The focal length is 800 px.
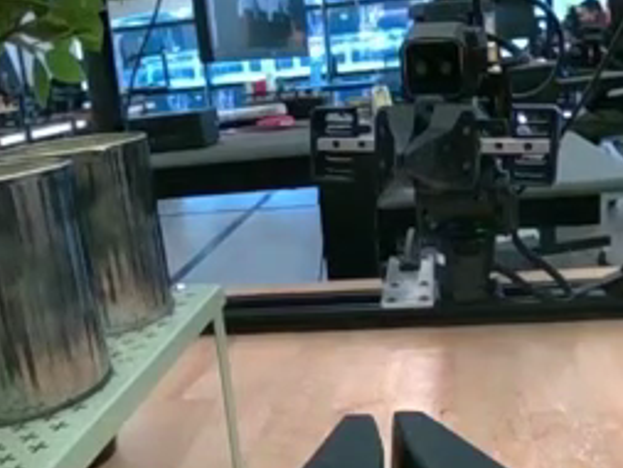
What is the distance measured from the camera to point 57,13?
50.3 centimetres

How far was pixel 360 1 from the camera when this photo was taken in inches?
159.41

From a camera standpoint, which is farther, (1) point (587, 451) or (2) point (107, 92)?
(2) point (107, 92)

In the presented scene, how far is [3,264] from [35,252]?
0.042 feet

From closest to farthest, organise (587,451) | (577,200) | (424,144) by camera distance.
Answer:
(587,451), (424,144), (577,200)

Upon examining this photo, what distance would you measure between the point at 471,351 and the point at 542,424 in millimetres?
147

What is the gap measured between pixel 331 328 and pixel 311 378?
12.0cm

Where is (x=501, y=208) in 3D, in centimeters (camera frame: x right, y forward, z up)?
(17.5, 74.5, 2.3)

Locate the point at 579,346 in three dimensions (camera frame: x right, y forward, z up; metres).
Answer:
(0.226, 0.669, -0.095)

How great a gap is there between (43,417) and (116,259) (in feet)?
0.335

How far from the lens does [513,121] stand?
603 mm

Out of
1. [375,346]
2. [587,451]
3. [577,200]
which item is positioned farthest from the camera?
[577,200]

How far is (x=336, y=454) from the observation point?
88mm

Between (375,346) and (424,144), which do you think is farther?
(375,346)

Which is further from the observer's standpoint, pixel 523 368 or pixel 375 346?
pixel 375 346

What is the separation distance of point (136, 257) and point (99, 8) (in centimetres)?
21.1

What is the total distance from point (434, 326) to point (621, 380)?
199 mm

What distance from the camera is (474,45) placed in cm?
60.6

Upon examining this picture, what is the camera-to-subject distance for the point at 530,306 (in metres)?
0.742

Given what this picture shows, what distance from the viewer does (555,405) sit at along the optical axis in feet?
1.844

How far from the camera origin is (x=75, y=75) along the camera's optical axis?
0.502m

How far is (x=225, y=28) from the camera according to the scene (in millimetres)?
1046

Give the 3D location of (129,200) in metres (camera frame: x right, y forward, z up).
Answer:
(-0.087, 0.381, 0.015)
